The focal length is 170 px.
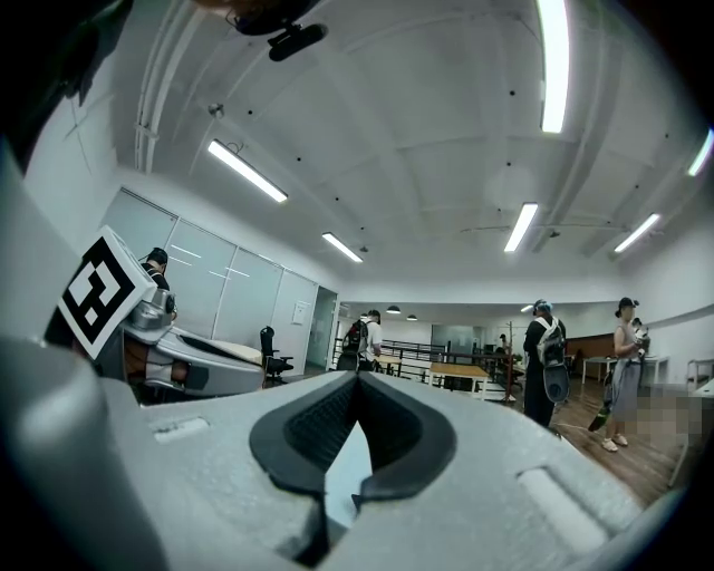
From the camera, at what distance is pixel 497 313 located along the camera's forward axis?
5.272m

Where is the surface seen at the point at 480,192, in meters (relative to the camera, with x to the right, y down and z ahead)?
(2.083, -1.671, 2.315)

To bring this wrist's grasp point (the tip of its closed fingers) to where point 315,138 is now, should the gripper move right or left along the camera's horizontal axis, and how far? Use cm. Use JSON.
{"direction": "left", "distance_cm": 65.2}

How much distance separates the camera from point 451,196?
2619 mm

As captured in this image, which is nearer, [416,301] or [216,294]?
[216,294]

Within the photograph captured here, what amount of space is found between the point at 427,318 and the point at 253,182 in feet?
21.677

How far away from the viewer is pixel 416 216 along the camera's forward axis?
3.314 metres

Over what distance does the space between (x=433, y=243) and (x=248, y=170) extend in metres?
4.069

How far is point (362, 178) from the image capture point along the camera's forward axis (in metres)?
2.618

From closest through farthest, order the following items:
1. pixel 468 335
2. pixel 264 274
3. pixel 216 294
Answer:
pixel 216 294 → pixel 264 274 → pixel 468 335

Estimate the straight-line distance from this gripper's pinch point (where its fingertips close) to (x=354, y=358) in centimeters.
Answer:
195.7

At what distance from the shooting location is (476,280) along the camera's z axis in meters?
3.596

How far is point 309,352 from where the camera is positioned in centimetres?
446.2

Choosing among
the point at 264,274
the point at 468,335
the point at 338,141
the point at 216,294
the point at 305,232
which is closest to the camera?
the point at 338,141

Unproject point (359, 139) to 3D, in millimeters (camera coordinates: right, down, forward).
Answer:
(-2, -2120, 1937)

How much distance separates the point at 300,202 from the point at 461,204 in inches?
126.07

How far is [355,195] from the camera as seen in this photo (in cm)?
301.3

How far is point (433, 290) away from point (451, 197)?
7.272ft

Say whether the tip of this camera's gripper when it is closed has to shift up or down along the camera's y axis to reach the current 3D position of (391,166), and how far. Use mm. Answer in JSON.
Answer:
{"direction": "up", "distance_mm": 1995}

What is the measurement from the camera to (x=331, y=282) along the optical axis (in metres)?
4.874

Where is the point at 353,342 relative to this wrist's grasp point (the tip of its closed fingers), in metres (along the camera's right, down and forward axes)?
(-0.077, 0.620, 1.920)

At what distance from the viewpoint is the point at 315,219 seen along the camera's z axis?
3702 mm

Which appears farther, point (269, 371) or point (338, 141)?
point (269, 371)

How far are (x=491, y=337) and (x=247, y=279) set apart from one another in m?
7.771

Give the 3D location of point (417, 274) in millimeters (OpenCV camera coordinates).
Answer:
(1543, -368, 4342)

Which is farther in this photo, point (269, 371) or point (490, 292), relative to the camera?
point (490, 292)

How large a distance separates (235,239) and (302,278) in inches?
69.19
